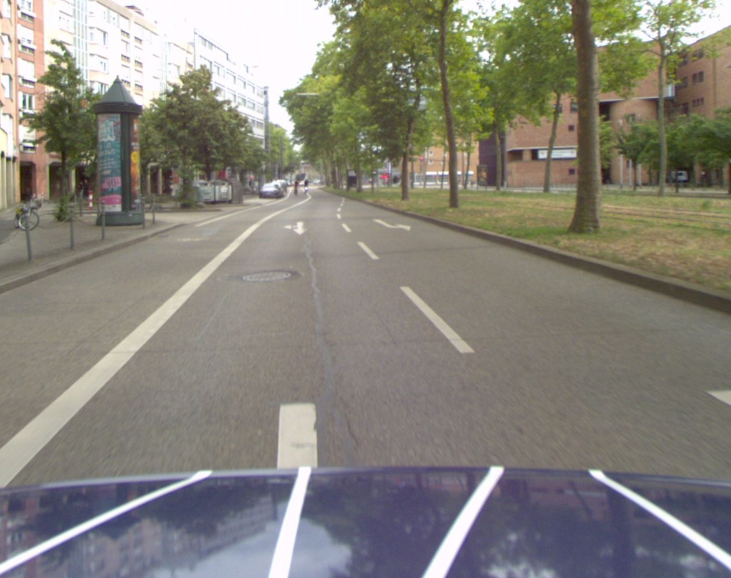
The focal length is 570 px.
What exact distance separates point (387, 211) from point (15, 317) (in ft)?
72.9

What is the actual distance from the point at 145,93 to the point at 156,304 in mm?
61977

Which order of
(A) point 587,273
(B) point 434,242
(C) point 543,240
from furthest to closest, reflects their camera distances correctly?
(B) point 434,242 → (C) point 543,240 → (A) point 587,273

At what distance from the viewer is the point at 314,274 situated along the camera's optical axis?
33.6 feet

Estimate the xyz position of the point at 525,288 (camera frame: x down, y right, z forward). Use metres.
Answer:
(-0.06, 2.25, 8.68)

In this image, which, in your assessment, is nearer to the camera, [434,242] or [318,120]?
[434,242]

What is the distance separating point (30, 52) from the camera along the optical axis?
41.1 meters

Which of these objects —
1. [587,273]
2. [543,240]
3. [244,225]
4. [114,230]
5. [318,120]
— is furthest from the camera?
[318,120]

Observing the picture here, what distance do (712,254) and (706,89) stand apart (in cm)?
8679

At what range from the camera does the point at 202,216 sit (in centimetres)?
2676

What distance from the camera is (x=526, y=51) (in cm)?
4242

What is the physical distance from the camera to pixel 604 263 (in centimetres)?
954

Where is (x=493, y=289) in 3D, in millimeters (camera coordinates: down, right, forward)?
(-50, 1805, 8690)

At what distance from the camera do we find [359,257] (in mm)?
12260

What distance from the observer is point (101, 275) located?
10.5 metres

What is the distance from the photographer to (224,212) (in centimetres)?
3042

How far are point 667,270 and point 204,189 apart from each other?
3072 centimetres

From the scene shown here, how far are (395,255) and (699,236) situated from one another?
708cm

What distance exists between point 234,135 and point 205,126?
1115 cm

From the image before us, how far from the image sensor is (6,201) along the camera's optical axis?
3166 centimetres

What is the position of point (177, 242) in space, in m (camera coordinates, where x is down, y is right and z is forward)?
(-1.31, -5.48, 15.86)

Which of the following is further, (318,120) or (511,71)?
(318,120)

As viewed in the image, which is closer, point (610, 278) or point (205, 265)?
point (610, 278)
